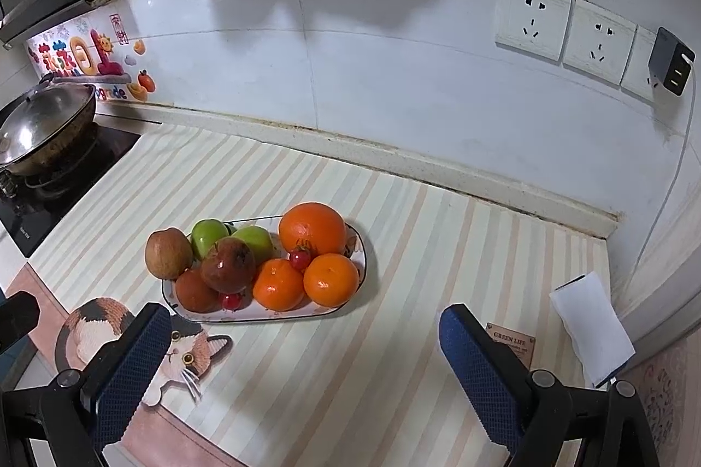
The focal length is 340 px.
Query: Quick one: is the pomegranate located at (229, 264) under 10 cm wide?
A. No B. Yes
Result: B
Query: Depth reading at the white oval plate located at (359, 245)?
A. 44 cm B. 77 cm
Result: A
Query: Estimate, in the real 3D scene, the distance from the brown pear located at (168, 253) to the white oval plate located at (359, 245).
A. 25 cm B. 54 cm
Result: A
